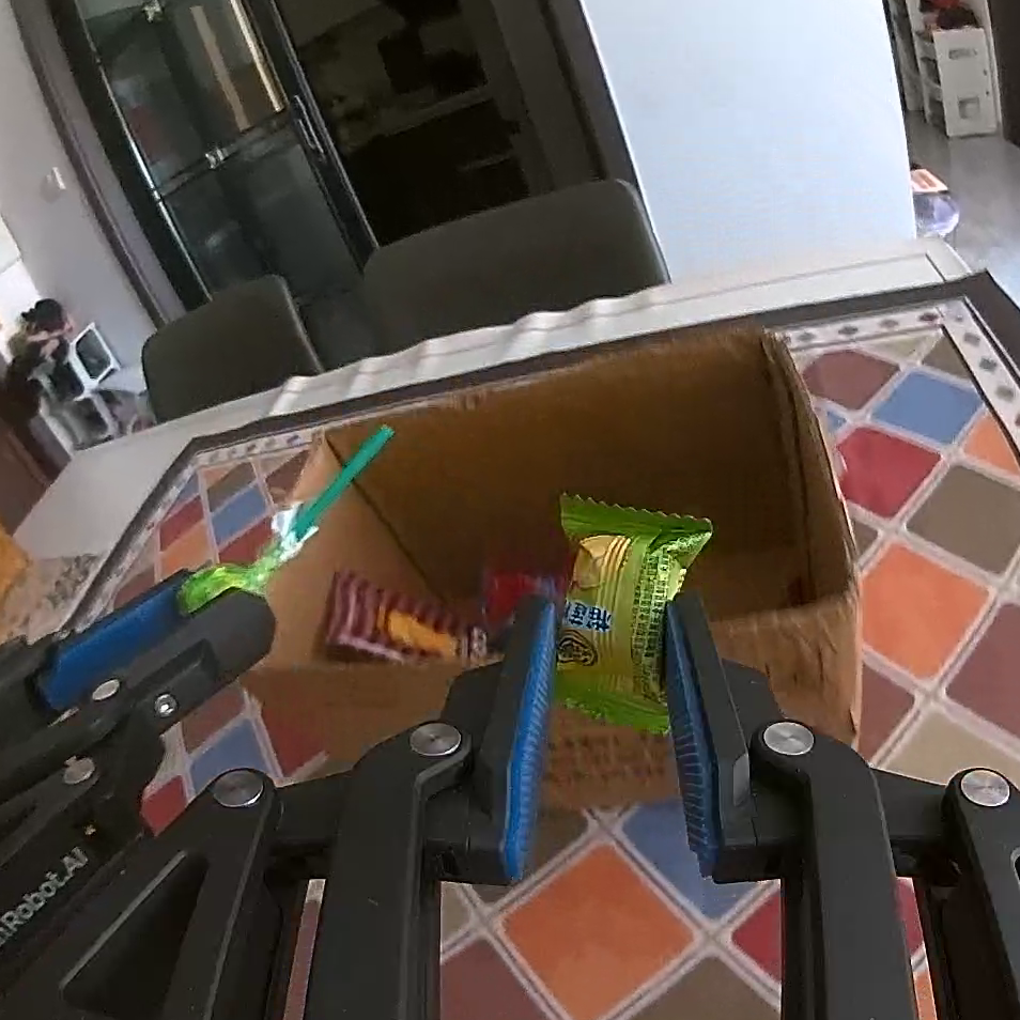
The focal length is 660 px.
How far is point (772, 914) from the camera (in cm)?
21.5
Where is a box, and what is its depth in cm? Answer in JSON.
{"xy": [691, 426], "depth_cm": 30.6}
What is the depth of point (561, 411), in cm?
30.5
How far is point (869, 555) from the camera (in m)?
0.346
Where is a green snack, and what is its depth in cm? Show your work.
Position in the image: (631, 556)
Edges: (600, 720), (637, 510)
Size in pixels = sqrt((637 - 600)^2 + (720 - 510)^2) = 213 px
True size ≈ 4.1 cm
Distance from the camera = focal length * true size / size in pixels = 660 * 4.1 / 213 = 12.7 cm
